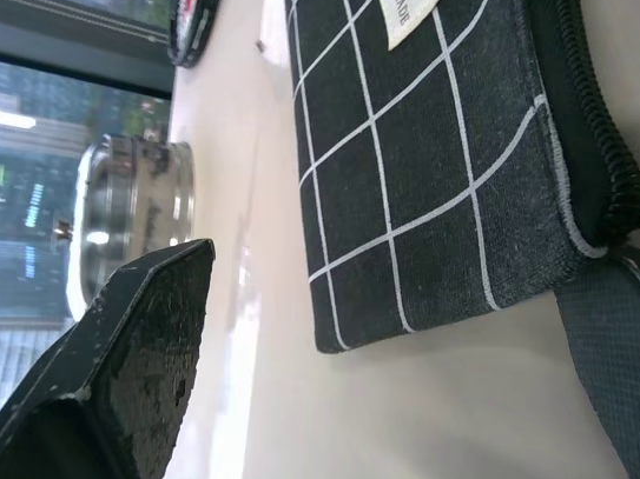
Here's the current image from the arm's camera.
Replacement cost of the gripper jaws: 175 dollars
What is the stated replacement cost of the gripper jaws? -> 175 dollars
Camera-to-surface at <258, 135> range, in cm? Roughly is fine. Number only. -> 28
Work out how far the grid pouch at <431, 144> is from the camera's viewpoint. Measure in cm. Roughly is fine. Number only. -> 12
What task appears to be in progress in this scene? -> The gripper appears to be positioned to handle a dark fabric pouch lying on a pale surface.
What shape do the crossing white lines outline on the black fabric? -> The crossing white lines outline roughly square shapes.
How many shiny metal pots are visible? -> There is one shiny metal pot visible.
